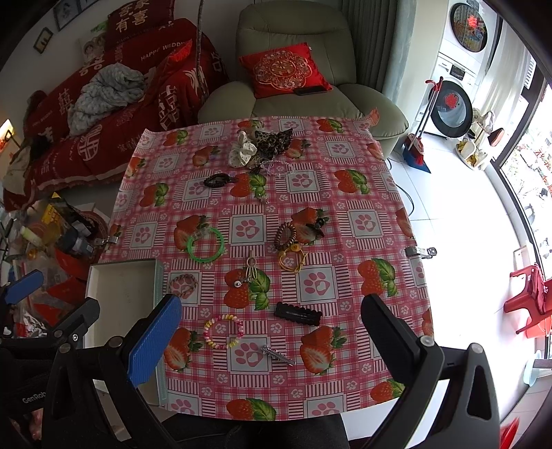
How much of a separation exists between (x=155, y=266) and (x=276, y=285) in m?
0.235

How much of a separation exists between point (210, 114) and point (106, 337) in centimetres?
89.2

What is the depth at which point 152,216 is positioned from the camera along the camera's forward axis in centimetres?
46.3

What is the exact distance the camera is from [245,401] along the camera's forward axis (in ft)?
0.922

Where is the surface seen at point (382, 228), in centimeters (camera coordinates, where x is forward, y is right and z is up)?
(42.2, 24.6, 1.5)

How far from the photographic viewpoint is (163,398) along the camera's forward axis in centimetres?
25.9

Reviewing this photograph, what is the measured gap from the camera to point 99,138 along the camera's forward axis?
0.930 metres

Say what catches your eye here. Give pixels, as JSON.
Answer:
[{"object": "washing machine", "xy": [452, 100]}]

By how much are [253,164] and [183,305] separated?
36.2 centimetres

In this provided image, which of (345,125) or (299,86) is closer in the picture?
(345,125)

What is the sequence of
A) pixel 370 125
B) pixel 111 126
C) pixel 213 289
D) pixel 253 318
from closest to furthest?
1. pixel 253 318
2. pixel 213 289
3. pixel 370 125
4. pixel 111 126

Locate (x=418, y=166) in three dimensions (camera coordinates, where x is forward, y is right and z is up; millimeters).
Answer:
(1239, 1099, 511)

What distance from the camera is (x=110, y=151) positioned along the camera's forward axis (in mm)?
1003

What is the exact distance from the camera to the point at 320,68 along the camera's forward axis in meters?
0.943

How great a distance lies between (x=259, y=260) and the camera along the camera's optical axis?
0.402 meters

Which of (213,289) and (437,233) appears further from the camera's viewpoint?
(437,233)

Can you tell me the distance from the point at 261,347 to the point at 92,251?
756 mm

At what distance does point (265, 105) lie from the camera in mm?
859
